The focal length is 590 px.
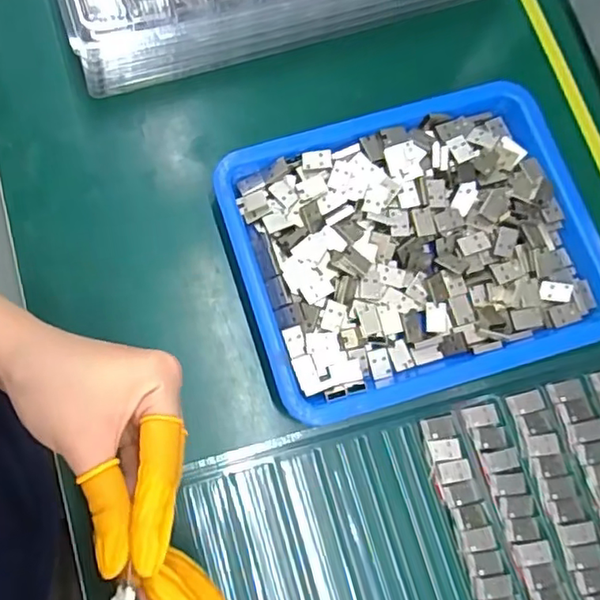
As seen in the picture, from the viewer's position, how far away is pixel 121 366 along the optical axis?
0.261 metres

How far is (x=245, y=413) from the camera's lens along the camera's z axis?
0.362 metres

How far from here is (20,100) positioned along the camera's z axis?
1.213 feet

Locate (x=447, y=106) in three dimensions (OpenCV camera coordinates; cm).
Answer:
(9.2, -12.6, 39.6)

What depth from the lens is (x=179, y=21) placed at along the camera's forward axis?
0.347 m

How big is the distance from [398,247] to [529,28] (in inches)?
8.10

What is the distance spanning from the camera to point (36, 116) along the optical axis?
14.35 inches

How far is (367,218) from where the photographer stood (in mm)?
374

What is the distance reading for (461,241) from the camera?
39.0 cm

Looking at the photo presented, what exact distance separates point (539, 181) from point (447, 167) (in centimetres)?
5.5

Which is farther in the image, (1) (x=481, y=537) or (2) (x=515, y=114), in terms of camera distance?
(2) (x=515, y=114)

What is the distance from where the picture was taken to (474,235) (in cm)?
39.1

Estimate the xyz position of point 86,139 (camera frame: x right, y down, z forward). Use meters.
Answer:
(-0.145, -0.109, 0.371)

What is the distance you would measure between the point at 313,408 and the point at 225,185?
0.144 m

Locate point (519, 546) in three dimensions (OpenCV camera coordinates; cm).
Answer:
(12.0, 13.9, 37.1)

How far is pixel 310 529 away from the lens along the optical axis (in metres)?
0.360

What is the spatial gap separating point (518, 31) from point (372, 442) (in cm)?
31.3

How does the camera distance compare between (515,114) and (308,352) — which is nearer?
(308,352)

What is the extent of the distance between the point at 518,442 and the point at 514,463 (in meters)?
0.013

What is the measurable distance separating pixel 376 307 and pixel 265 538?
15.1 centimetres
